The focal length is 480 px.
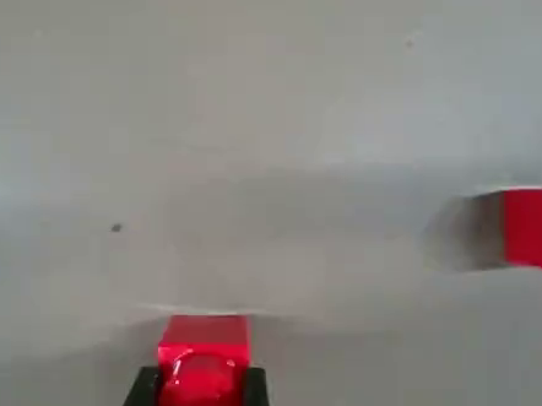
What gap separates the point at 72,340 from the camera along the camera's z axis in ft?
0.581

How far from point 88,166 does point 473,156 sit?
0.500ft

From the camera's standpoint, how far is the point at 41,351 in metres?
0.175

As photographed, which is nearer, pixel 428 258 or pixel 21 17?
pixel 21 17

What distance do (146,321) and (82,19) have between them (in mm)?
118

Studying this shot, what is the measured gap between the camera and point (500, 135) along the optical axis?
7.95 inches

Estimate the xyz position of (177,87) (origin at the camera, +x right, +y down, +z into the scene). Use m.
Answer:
(-0.036, -0.044, 0.182)

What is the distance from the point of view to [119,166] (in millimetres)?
179

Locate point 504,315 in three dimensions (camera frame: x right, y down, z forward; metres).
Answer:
(0.097, 0.047, 0.204)

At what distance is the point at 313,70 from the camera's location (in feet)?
0.624

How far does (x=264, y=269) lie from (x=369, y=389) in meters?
0.068

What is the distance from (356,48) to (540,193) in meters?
0.085

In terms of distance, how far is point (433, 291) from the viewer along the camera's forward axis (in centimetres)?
19.9

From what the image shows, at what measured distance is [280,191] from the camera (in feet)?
0.619

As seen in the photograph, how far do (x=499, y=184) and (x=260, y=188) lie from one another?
98 mm

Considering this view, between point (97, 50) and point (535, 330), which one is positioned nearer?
point (97, 50)

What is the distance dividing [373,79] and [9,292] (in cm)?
16.4

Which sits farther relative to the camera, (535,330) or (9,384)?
(535,330)

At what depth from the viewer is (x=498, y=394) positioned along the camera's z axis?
0.205 meters

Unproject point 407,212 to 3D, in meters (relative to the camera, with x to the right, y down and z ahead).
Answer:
(0.054, 0.004, 0.197)

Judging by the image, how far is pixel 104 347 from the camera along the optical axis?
17.9 cm
